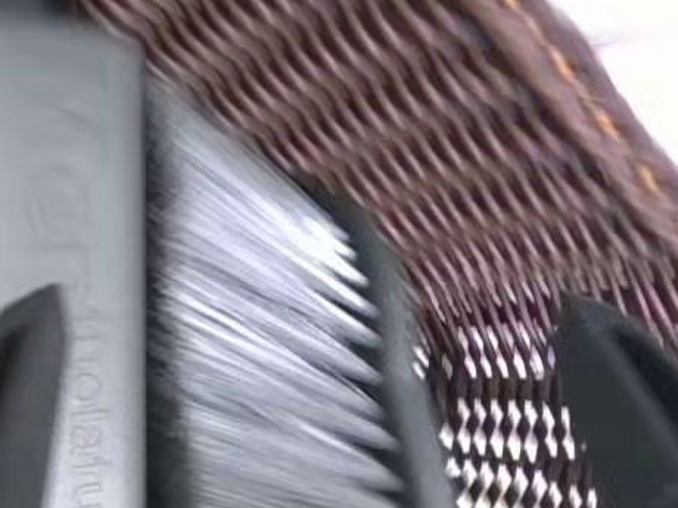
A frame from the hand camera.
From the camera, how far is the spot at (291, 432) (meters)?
0.193 meters
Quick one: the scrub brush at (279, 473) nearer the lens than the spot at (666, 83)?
yes
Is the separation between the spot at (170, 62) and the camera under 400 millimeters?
yes
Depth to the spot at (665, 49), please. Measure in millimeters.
218 millimeters
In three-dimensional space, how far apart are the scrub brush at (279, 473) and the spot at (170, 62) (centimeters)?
10.7 centimeters
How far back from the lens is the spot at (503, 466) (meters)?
0.286 meters
